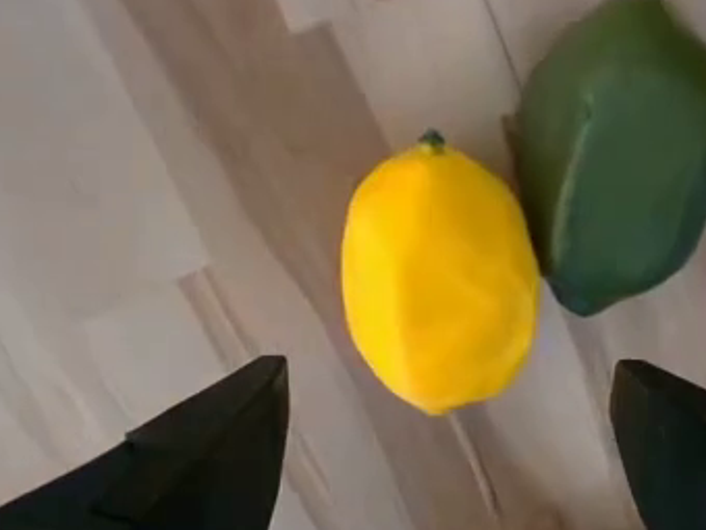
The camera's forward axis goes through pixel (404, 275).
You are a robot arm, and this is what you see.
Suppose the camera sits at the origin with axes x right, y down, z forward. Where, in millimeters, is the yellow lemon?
(8, 1, 152)
